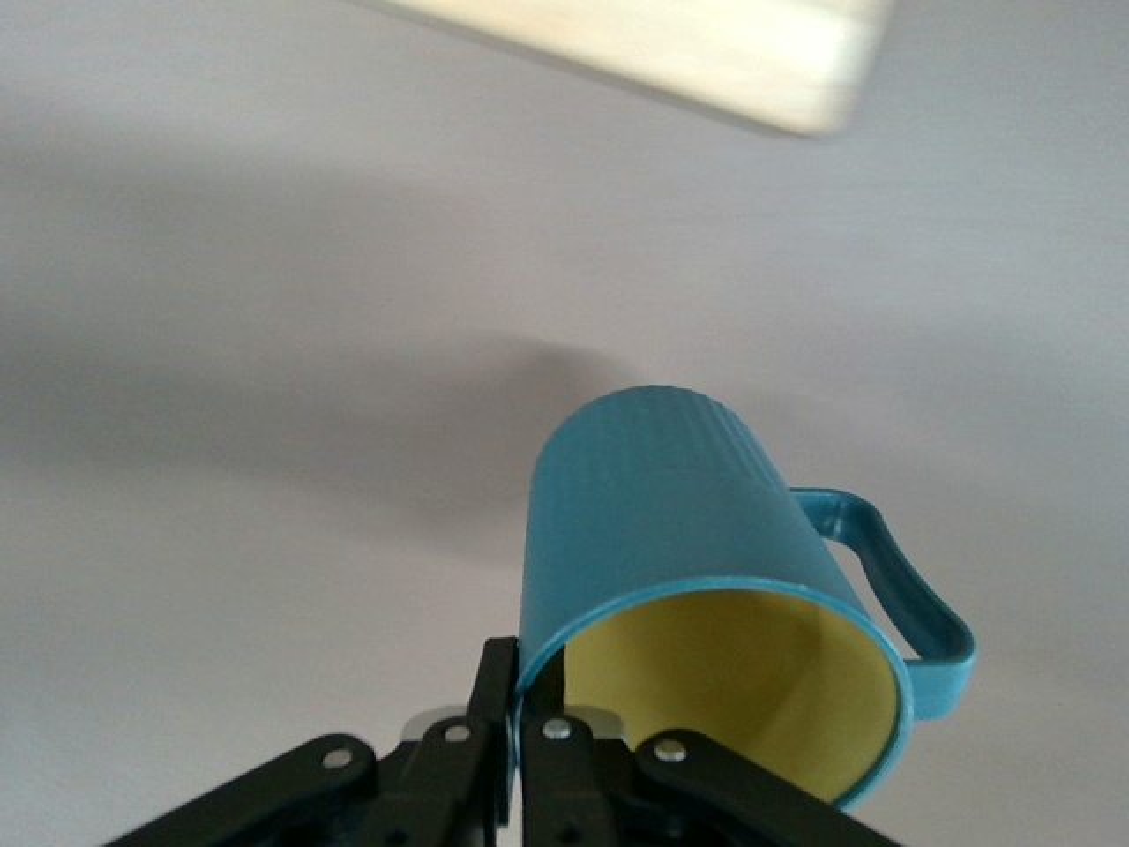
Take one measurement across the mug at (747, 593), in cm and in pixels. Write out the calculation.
Actual span ≈ 10.6 cm
Edge pixels: (528, 529), (973, 659)
Span in pixels = √((973 − 528)² + (659 − 529)²) = 464 px
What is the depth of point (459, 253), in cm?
27.2
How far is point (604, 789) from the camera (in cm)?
9.8
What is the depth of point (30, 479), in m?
0.294
